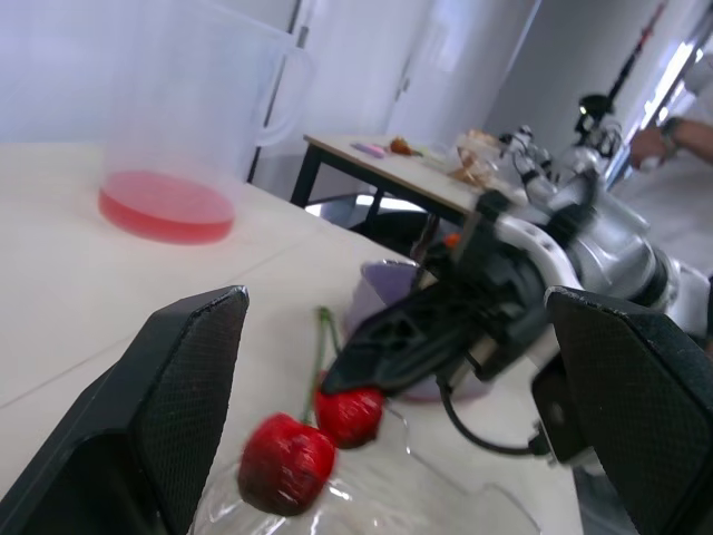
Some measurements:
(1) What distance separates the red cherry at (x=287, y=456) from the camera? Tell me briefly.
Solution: About 11.5 centimeters.
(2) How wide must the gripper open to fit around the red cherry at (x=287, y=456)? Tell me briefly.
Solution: Somewhere near 2.4 centimeters.
